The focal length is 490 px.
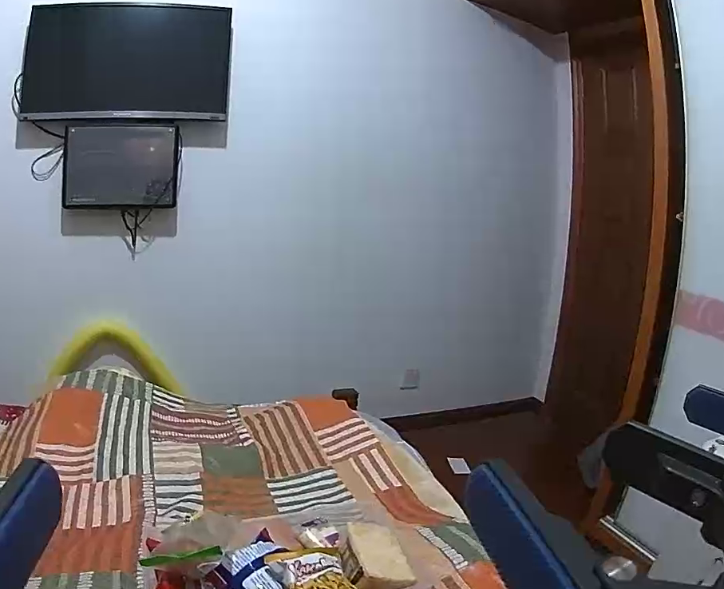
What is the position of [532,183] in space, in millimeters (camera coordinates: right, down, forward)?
(862, -549, 2310)

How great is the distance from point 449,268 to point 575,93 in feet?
3.887

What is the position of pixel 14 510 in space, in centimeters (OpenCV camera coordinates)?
(-6.8, 4.4, 7.4)

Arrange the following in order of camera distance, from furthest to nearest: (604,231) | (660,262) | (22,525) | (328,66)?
(604,231)
(328,66)
(660,262)
(22,525)

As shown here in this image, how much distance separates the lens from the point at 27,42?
47.66 inches

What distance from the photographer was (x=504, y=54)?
83.83 inches

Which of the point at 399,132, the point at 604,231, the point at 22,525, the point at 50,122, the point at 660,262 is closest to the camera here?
the point at 22,525

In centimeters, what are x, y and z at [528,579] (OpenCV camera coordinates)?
(3.8, 5.9, 8.8)

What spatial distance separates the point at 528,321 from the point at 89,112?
86.61 inches

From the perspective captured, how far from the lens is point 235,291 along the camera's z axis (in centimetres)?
177.2

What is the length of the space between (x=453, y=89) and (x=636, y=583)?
2214 millimetres

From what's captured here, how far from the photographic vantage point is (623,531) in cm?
131.3

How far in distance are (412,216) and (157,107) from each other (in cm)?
109.5

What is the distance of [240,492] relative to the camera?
73.2cm

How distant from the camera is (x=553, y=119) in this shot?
7.611 ft

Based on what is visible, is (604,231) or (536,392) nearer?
(604,231)

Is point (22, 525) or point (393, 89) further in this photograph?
point (393, 89)

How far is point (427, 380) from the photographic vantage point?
88.51 inches

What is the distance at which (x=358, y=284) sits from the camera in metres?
1.989

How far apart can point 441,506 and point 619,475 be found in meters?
0.688

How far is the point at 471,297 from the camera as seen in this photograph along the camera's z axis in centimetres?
226.0

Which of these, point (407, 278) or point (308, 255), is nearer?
point (308, 255)

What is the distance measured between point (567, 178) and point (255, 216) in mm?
1614
